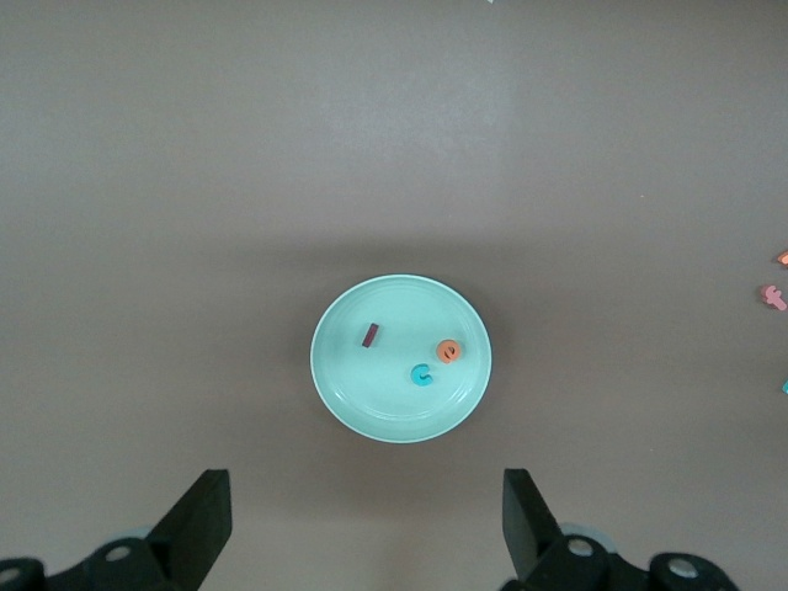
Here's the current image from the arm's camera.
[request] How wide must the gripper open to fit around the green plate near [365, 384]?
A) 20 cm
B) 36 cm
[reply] A
